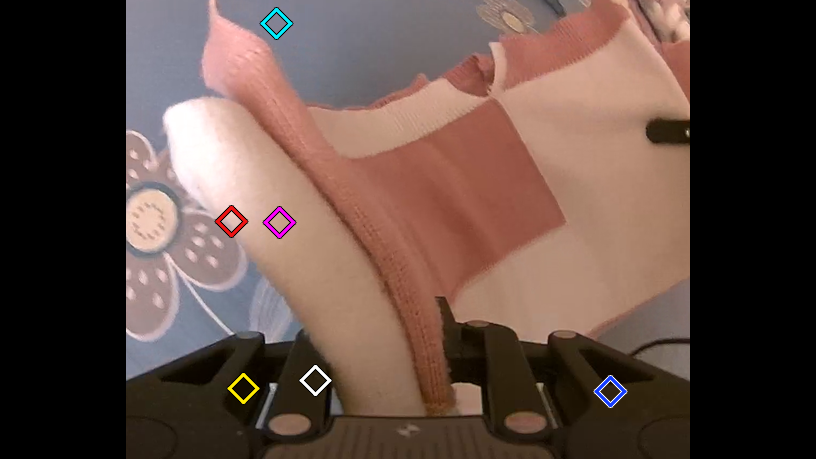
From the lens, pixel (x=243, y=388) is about three inches away.
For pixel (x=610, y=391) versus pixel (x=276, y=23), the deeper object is pixel (x=276, y=23).
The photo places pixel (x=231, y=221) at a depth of three inches.
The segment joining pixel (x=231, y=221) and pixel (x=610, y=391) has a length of three inches.
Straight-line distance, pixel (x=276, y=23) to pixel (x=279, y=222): fourteen inches.
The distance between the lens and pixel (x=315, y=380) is three inches.
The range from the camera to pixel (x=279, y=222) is three inches.
